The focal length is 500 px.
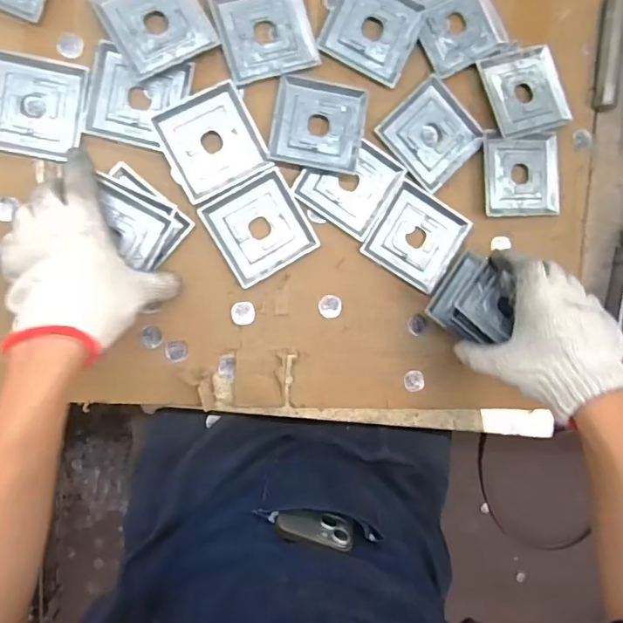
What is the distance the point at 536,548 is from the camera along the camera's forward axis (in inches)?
50.29

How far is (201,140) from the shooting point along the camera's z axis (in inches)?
19.26

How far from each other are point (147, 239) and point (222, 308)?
0.320 feet

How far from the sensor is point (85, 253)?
40.3cm

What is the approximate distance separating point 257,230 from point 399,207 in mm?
150

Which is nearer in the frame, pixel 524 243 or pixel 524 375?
pixel 524 375

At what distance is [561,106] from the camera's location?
54.5 centimetres

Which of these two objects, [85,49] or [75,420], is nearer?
[85,49]

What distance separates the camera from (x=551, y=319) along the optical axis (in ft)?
1.41

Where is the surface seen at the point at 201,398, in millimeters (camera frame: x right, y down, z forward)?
(-109, 86, 496)

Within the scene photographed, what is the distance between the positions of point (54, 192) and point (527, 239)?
46.9 centimetres

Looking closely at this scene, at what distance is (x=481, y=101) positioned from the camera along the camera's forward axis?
0.53m

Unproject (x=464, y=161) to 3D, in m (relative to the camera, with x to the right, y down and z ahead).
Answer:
(0.163, -0.159, 0.535)

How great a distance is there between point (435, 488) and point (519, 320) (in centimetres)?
24.4

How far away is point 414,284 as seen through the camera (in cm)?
53.3

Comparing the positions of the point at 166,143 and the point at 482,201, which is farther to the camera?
the point at 482,201

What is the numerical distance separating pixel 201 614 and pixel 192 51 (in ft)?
1.56

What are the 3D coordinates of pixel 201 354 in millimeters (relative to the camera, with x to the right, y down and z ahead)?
(-111, 43, 505)

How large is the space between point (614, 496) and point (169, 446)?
412 millimetres

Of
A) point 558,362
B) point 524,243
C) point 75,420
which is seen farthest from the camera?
point 75,420

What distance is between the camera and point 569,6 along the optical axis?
0.56 metres

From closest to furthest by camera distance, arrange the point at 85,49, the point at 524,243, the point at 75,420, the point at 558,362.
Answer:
1. the point at 558,362
2. the point at 85,49
3. the point at 524,243
4. the point at 75,420

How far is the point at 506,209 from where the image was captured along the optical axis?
535mm
